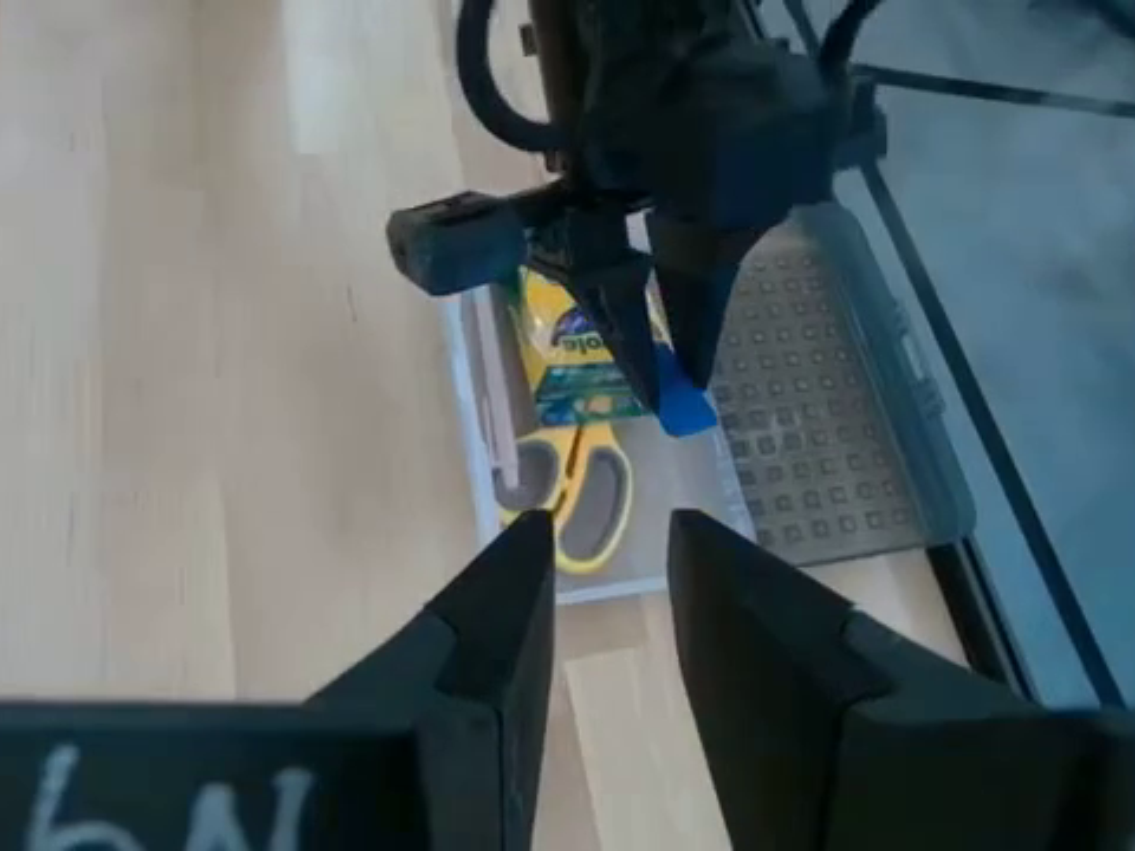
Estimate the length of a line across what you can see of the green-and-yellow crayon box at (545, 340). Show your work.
Actual span: about 7.7 cm
Endpoints: (515, 293), (595, 418)
Apparent span = sqrt((595 - 515)^2 + (418 - 293)^2) = 148 px
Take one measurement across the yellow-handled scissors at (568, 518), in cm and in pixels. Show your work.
Actual span: about 7.2 cm
Endpoints: (557, 429), (575, 572)
Apparent span = sqrt((575 - 557)^2 + (572 - 429)^2) = 144 px
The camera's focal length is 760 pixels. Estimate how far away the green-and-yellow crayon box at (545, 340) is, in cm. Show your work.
Distance from the camera = focal length * actual span / apparent span = 760 * 7.7 / 148 = 39.5 cm
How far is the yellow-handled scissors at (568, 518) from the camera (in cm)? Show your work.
Distance from the camera = focal length * actual span / apparent span = 760 * 7.2 / 144 = 38.0 cm
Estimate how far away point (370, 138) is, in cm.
44.2
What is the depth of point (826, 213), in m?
0.484
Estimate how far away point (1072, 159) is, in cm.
242.9
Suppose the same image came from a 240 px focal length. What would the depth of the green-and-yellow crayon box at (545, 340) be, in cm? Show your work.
Distance from the camera = focal length * actual span / apparent span = 240 * 7.7 / 148 = 12.5 cm
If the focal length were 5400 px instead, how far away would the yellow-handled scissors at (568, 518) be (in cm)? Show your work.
Distance from the camera = focal length * actual span / apparent span = 5400 * 7.2 / 144 = 270.0 cm
